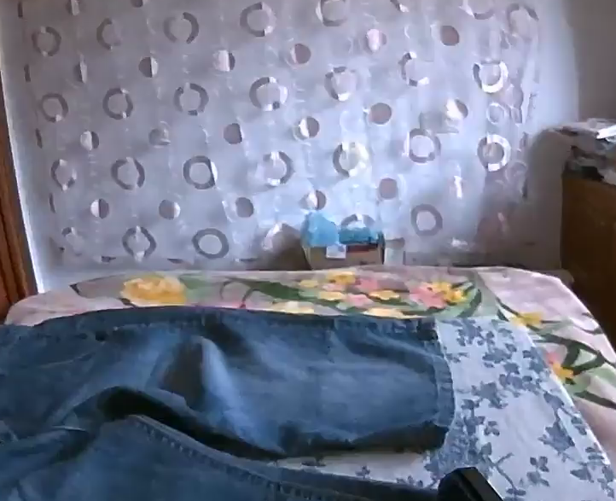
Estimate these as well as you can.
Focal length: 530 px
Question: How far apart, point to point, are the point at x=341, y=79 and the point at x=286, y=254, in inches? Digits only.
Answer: 29.7

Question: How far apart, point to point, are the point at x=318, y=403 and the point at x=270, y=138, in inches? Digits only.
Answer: 69.5

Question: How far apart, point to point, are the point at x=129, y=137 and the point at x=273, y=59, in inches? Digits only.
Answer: 26.6

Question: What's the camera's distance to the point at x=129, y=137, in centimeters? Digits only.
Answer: 210.2

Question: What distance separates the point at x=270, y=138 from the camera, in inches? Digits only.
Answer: 83.1

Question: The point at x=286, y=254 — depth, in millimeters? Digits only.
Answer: 2219

